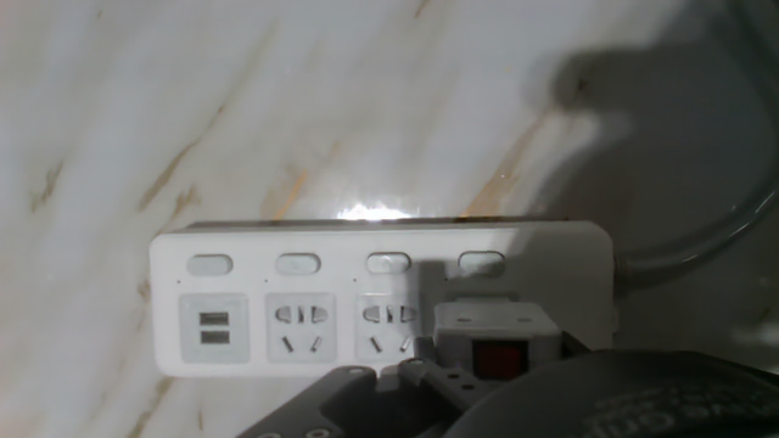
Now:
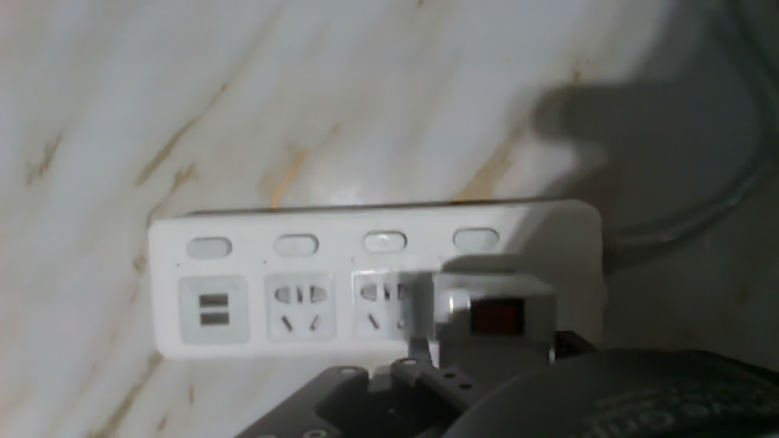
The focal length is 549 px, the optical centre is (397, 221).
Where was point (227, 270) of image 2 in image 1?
[227, 288]
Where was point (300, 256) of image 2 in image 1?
[301, 275]
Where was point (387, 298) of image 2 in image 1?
[390, 320]
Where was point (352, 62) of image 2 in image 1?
[354, 75]
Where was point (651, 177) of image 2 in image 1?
[664, 193]
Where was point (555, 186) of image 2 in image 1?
[562, 203]
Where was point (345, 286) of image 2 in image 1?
[347, 307]
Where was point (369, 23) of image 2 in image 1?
[372, 35]
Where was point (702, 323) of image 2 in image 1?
[715, 344]
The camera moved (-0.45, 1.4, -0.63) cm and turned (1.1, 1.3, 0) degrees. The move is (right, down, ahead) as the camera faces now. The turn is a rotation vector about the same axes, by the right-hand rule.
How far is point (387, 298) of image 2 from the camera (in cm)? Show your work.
Same point in image 1: (390, 320)
Lens distortion: small
Corrected for the turn = (390, 320) rotated by (-1.1, -1.3, 0) degrees = (377, 331)
Disparity in y = 331 − 298 = 33 px
Pixels from centre = 331 − 221 = 110 px
Depth = (focal length × move down − pixels from centre × move ahead) / disparity = (549 × 1.4 − 110 × (-0.63)) / 33 = (768.6 − (-69.3)) / 33 = 837.9 / 33 = 25.4 cm
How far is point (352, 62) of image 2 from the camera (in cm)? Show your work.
Same point in image 1: (354, 75)
Lens distortion: small
Corrected for the turn = (354, 75) rotated by (-1.1, -1.3, 0) degrees = (342, 86)
Disparity in y = 86 − 62 = 24 px
Pixels from centre = 86 − 221 = -135 px
Depth = (focal length × move down − pixels from centre × move ahead) / disparity = (549 × 1.4 − (-135) × (-0.63)) / 24 = (768.6 − 85.05) / 24 = 683.55 / 24 = 28.5 cm
